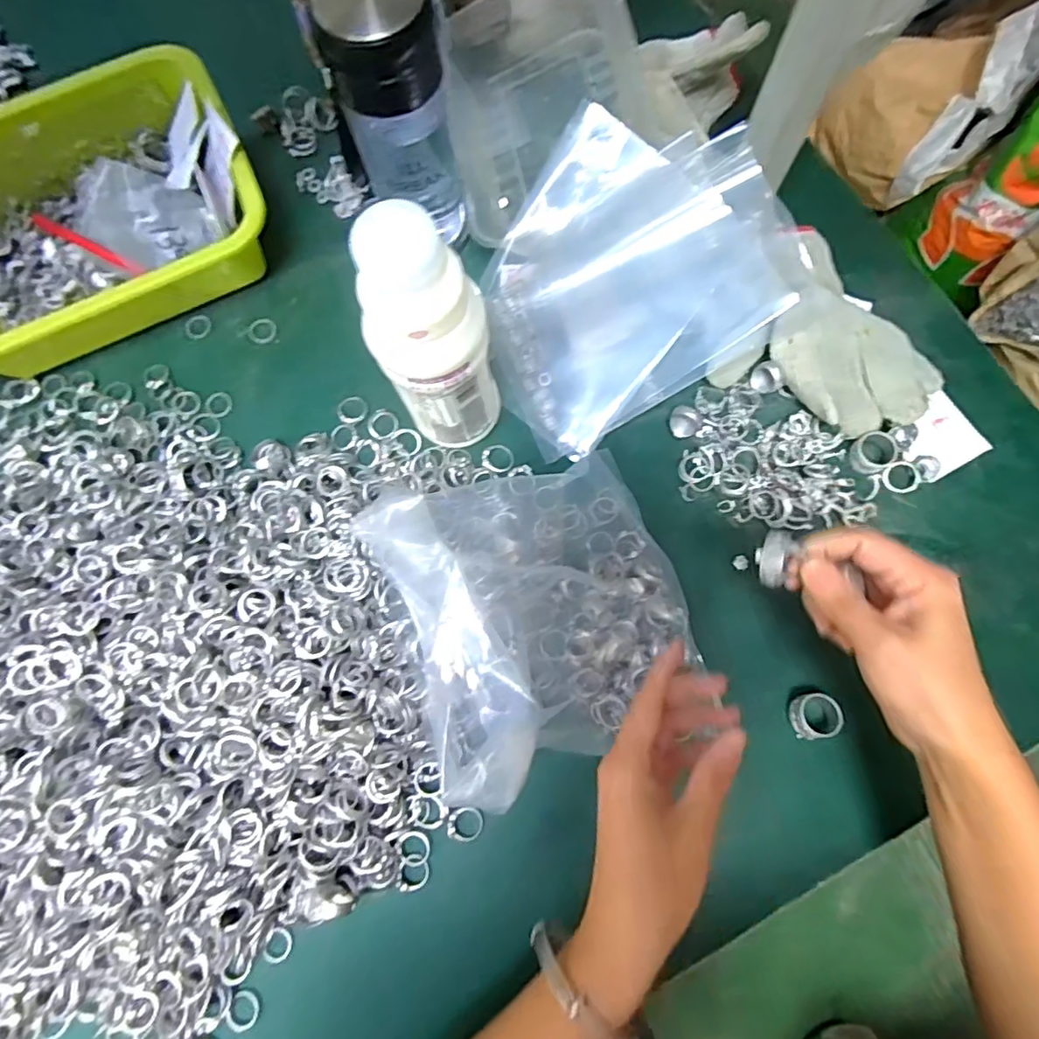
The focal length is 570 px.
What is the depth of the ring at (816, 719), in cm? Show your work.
Edges: (787, 716), (844, 716)
Physical size ≈ 3.7 cm
Size in the image = 844 - 787 = 57 px
Depth = focal length * physical size / size in the image = 570 * 3.7 / 57 = 37.0 cm
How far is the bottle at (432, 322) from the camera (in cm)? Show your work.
Edges: (403, 200), (444, 446)
Physical size ≈ 15.1 cm
Size in the image = sqrt((444 - 403)^2 + (446 - 200)^2) = 249 px
Depth = focal length * physical size / size in the image = 570 * 15.1 / 249 = 34.6 cm
